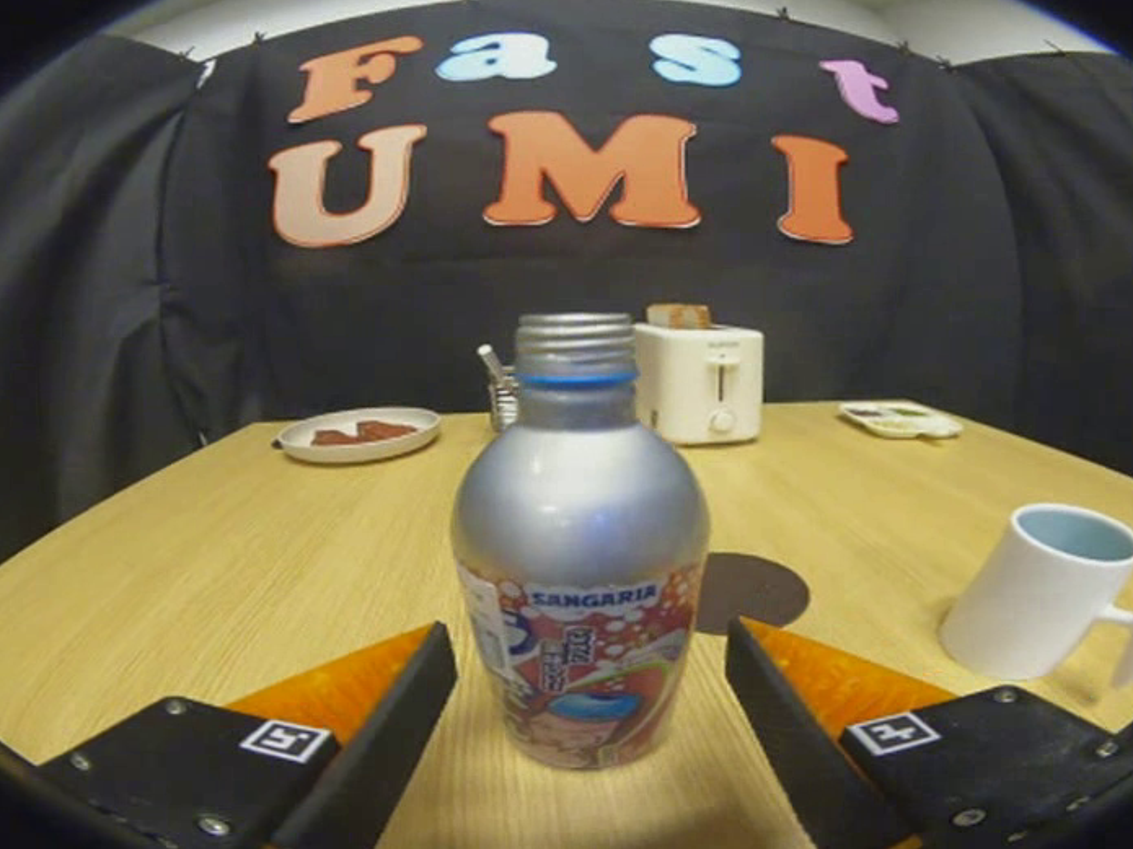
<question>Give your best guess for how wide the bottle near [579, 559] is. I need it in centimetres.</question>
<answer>~6.3 cm</answer>
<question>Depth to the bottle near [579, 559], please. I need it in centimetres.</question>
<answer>~11.3 cm</answer>
